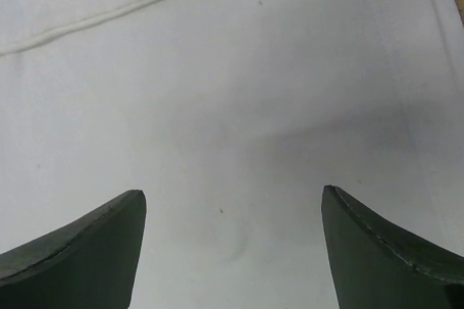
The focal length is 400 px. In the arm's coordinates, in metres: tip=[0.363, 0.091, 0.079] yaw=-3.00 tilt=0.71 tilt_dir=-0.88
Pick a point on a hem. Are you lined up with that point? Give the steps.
Hem: at (449, 51)
Where the gripper would land, going straight down: (276, 160)
Offset right in the picture: about 0.068 m
Offset up in the picture: about 0.051 m
Picture right, in the arm's axes = (cos(yaw), sin(yaw)) = (cos(-3.00), sin(-3.00)) = (-0.990, -0.141)
Picture up, in the arm's axes = (-sin(yaw), cos(yaw)) = (0.141, -0.990)
Move = offset right * picture right + offset up * picture up = 0.068 * (-0.990, -0.141) + 0.051 * (0.141, -0.990) = (-0.060, -0.060) m
Target = tip + move = (0.363, 0.091) + (-0.060, -0.060) = (0.303, 0.031) m
Distance to move = sqrt((-0.060)^2 + (-0.060)^2) = 0.085 m
Lined up (within 0.02 m)? 0.085 >= 0.02, so no
